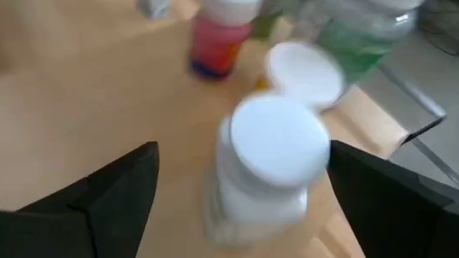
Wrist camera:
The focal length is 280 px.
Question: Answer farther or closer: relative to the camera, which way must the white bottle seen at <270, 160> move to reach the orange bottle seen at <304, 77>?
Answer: farther

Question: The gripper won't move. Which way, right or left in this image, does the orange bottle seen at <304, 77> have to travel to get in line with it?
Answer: left

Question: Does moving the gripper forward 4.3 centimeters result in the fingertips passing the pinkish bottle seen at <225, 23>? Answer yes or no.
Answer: no

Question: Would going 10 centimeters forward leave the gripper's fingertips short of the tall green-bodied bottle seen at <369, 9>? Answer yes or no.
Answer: no

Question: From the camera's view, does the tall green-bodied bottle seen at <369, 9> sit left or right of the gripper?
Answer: right

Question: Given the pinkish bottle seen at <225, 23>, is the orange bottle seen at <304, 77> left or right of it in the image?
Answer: right

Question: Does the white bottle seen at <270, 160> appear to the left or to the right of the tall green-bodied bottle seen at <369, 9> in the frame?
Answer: left

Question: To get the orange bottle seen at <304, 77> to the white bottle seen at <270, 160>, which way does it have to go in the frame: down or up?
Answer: down

